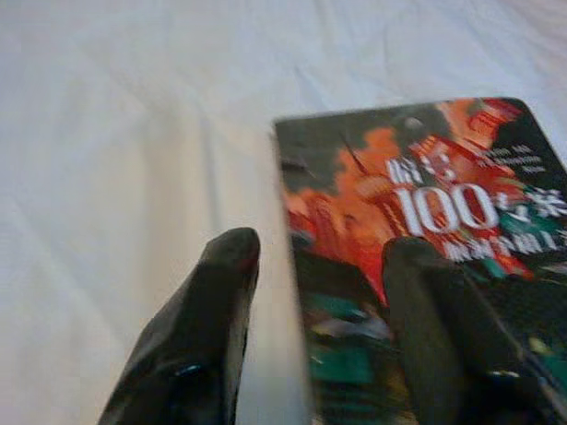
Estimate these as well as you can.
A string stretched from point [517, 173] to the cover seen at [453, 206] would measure 4 cm.
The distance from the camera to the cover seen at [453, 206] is 18 cm.
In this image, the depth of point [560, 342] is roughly 14 cm.
